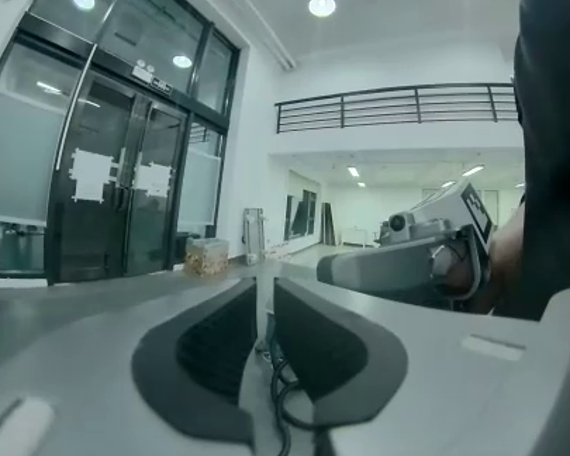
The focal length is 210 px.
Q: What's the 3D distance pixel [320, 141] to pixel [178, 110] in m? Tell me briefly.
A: Around 2.69 m.
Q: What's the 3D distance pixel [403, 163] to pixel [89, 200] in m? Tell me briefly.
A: Around 5.76 m.
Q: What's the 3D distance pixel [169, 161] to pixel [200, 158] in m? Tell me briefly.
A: Around 0.65 m.
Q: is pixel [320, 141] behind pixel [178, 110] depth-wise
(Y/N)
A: Y.
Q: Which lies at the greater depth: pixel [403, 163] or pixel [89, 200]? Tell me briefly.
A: Pixel [403, 163] is deeper.
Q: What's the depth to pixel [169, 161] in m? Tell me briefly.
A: Pixel [169, 161] sits about 2.67 m away.
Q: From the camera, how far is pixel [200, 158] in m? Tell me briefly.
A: 3.23 m or so.
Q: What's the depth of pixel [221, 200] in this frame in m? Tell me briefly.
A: Looks like 3.71 m.
